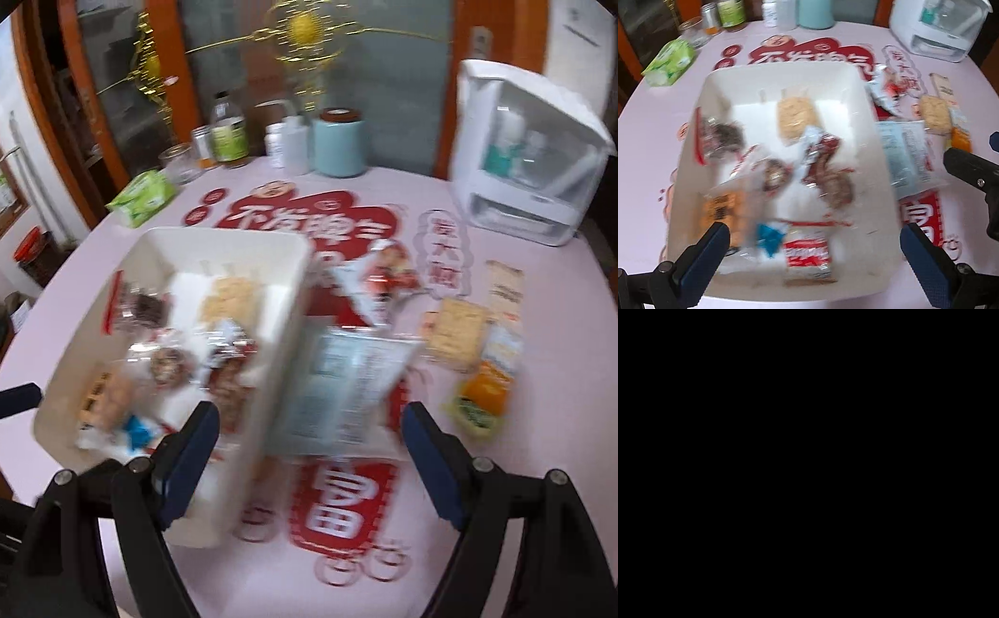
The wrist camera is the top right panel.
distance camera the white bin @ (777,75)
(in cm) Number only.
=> 30.9
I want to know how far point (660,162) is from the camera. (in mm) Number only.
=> 301
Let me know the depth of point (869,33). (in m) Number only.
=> 0.528
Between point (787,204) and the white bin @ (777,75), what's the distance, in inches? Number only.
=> 7.9
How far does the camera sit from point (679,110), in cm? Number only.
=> 36.0
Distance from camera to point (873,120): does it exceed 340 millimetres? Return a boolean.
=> False
